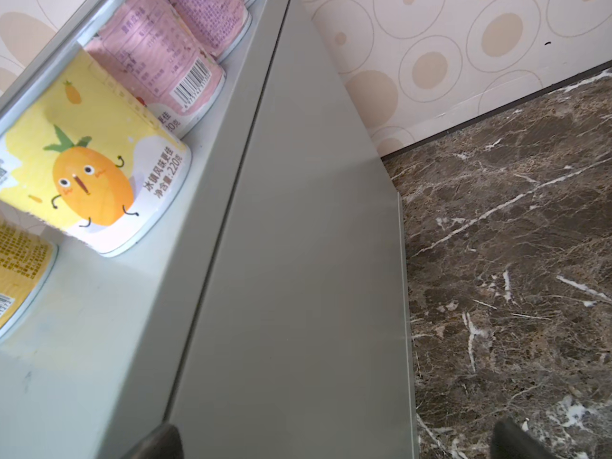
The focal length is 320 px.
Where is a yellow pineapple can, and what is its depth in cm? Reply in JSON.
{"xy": [87, 163], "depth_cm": 13.3}
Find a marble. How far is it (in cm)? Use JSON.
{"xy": [599, 273], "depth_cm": 36.2}
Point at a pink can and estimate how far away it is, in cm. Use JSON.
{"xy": [147, 49], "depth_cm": 17.5}
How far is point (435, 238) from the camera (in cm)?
49.1
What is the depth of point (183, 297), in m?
0.137
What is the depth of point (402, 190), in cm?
57.1
